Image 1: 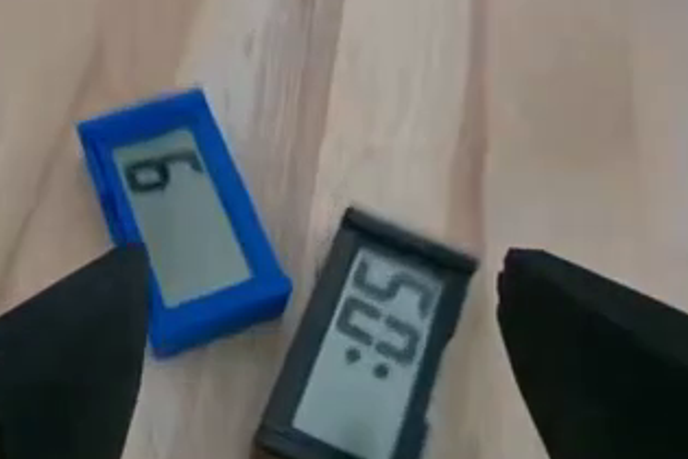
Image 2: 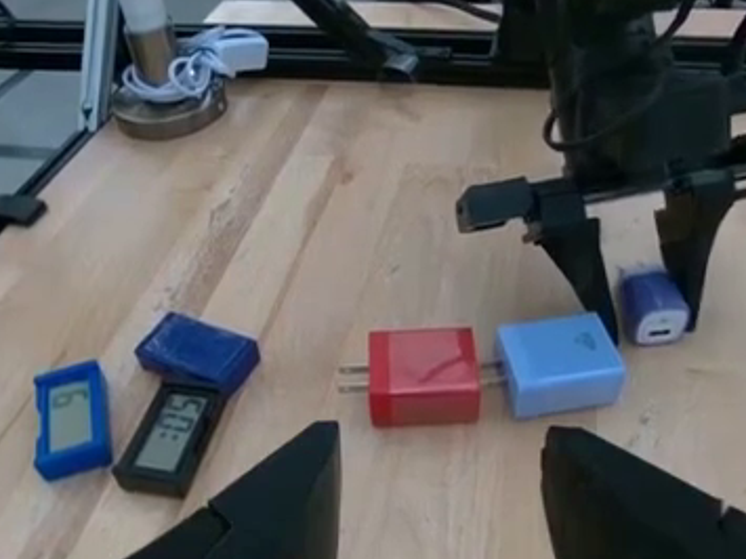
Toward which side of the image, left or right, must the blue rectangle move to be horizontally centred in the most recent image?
right
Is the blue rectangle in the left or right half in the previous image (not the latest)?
left
